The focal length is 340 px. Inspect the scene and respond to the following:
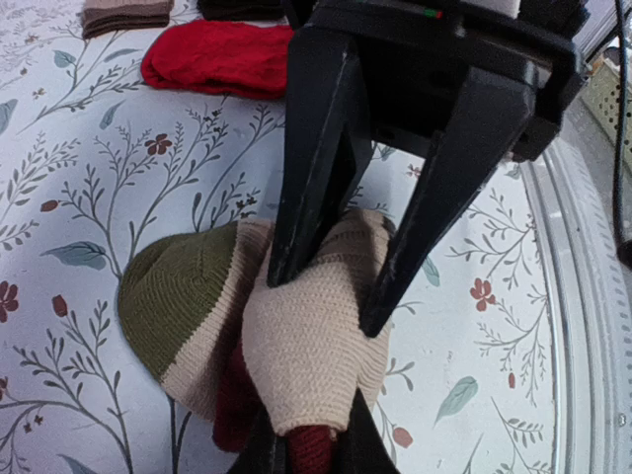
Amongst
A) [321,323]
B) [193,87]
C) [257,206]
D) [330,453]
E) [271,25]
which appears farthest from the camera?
[271,25]

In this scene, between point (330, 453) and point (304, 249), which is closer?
point (330, 453)

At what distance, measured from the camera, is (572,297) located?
18.1 centimetres

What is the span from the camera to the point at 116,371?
0.337 ft

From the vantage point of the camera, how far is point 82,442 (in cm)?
8.6

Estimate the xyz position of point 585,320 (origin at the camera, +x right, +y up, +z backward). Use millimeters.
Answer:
(189, -61, -175)

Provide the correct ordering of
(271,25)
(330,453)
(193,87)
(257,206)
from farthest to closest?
(271,25)
(193,87)
(257,206)
(330,453)

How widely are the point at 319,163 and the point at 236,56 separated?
13.7 cm

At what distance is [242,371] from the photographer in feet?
0.30

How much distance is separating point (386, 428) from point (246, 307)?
0.256 feet

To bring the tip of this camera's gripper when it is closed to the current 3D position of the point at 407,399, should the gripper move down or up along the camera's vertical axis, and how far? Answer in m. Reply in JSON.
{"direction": "down", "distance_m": 0.018}

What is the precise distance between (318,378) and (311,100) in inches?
2.87

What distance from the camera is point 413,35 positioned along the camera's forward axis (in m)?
0.08

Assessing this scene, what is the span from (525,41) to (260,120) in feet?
0.46

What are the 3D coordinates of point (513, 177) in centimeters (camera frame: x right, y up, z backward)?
(15.3, 4.2, -22.3)

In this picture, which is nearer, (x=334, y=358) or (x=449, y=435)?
(x=334, y=358)

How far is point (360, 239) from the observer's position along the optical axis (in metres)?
0.11

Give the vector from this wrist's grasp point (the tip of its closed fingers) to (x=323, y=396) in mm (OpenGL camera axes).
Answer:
(2, 15, 23)

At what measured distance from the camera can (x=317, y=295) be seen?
0.300 feet

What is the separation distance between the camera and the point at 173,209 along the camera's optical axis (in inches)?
5.52

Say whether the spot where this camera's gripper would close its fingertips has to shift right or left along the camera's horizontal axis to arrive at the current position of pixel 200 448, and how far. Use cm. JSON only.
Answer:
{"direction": "left", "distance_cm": 4.0}

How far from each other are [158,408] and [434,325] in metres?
0.12

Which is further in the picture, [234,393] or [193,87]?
[193,87]

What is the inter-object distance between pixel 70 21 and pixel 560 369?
1.425 feet

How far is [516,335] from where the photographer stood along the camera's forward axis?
0.15m

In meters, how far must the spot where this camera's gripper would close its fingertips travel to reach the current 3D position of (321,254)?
0.05

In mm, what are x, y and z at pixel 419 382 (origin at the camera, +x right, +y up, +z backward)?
(46, -65, -131)
